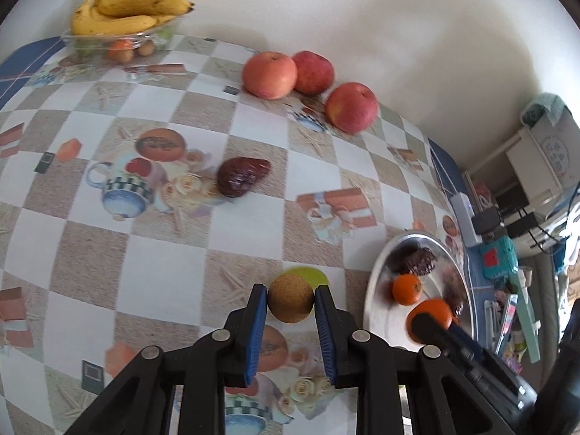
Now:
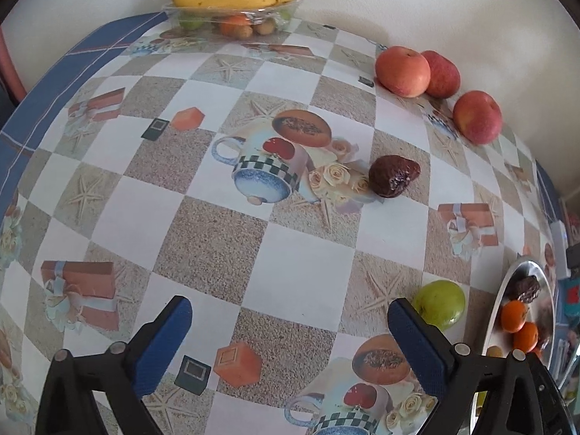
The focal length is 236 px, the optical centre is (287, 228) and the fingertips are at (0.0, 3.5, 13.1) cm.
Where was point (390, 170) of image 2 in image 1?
[231, 172]
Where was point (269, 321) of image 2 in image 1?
[139, 321]
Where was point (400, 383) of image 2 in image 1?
[281, 369]
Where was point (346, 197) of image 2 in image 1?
[196, 202]
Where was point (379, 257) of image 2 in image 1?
[232, 253]
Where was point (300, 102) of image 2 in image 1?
[161, 121]
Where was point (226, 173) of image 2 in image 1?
[97, 196]
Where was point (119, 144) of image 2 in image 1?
[18, 180]
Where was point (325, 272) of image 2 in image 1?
[180, 272]
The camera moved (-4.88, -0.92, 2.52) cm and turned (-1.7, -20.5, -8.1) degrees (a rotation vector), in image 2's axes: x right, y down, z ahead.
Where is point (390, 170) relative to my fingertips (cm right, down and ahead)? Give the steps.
Same point in image 1: (231, 172)
Lens distortion: too large to triangulate
Depth by eye ≈ 16.2 cm
Right of the camera ≈ 7.7 cm
Down from the camera ≈ -4.4 cm
Offset = (right, down, depth) − fingertips = (7.7, -4.4, 16.2) − (0.0, 3.5, 13.1) = (7.7, -7.9, 3.1) cm
Would the fingertips close on that exact spot? no
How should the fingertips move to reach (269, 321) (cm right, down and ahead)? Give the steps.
Same point in image 1: (139, 321)
Lens distortion: too large to triangulate
Depth by eye ≈ 14.5 cm
Right of the camera ≈ -1.2 cm
Down from the camera ≈ 6.0 cm
Offset = (right, down, depth) − fingertips = (-1.2, 6.0, 14.5) − (0.0, 3.5, 13.1) = (-1.2, 2.5, 1.4) cm
Would the fingertips close on that exact spot? no
